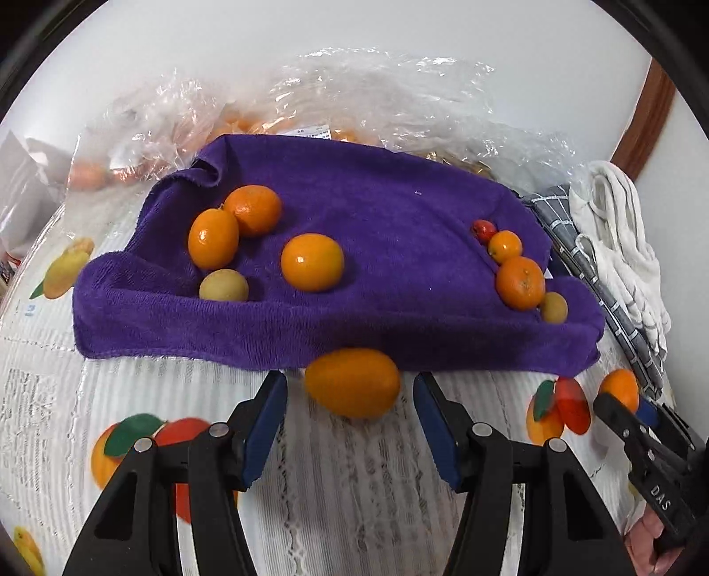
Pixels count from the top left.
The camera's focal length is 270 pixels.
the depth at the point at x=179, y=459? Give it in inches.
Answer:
2 inches from the camera.
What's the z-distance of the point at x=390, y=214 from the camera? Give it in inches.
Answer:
9 inches.
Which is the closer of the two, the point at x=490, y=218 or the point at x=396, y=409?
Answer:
The point at x=396, y=409 is closer to the camera.
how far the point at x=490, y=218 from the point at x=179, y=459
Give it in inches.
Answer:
I get 12 inches.
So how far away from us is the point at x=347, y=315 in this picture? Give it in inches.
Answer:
Approximately 4 inches.
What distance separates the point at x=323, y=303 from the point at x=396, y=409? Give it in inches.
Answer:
Close to 3 inches.
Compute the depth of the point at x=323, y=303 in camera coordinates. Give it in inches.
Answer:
Approximately 6 inches.
